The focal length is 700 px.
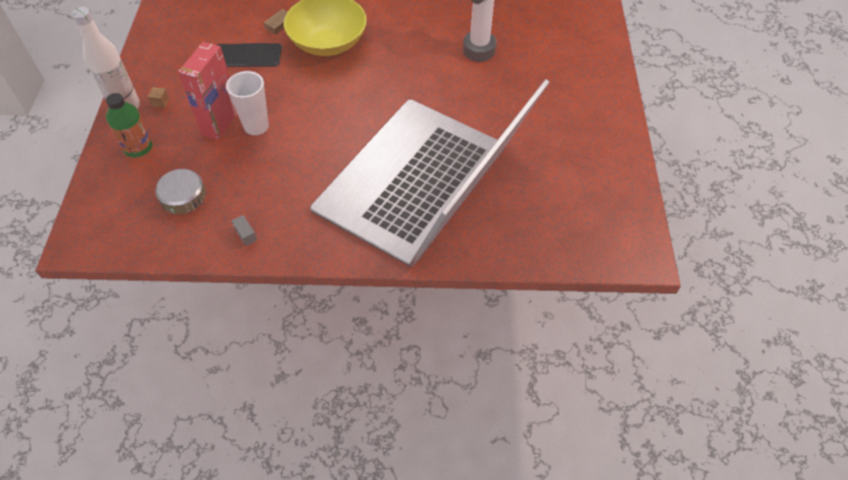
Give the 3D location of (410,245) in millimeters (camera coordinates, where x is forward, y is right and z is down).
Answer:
(1247, -24, 10)

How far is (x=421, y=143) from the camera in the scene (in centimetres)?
138.2

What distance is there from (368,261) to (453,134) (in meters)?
0.331

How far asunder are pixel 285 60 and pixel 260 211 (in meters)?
0.408

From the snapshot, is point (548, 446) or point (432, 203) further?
point (548, 446)

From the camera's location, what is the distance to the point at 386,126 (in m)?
1.407

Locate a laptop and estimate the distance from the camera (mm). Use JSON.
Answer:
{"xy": [411, 179], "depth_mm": 1330}

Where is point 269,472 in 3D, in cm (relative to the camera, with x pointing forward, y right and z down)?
(163.2, -35.8, 53.9)

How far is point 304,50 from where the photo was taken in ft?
4.924

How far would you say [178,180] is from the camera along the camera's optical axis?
1297 mm

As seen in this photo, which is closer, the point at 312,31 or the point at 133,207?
the point at 133,207

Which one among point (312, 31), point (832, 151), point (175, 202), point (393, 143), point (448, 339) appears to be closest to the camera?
point (175, 202)

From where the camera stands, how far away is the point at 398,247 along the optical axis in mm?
1244

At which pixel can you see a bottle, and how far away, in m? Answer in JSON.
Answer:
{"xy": [127, 126], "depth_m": 1.306}

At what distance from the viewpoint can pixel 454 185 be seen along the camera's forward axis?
4.338 ft

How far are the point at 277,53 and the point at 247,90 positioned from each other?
193 mm

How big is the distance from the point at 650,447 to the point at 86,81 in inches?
81.46

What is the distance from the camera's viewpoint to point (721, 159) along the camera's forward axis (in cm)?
217.4

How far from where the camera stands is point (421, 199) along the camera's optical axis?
51.36 inches
